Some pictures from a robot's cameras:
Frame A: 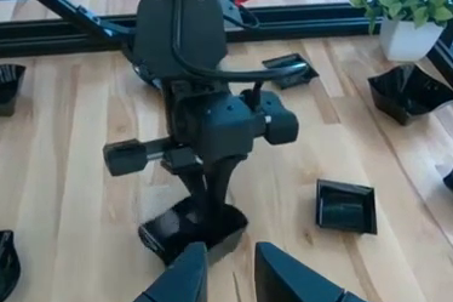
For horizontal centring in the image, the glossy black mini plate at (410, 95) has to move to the left.
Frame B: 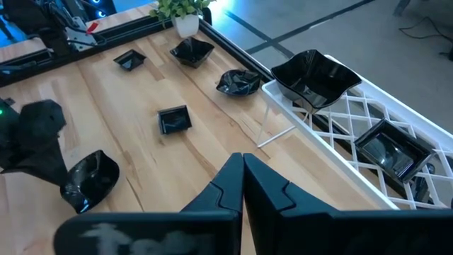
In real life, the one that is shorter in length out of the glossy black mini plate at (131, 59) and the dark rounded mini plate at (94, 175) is the glossy black mini plate.
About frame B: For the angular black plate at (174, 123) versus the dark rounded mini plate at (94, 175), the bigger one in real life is the dark rounded mini plate.
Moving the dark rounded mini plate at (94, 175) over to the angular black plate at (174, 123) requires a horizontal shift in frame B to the right.
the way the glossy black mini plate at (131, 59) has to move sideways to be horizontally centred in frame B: right.
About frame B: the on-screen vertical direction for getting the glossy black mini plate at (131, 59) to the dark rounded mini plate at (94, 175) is down
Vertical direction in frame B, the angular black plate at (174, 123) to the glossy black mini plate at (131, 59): up.
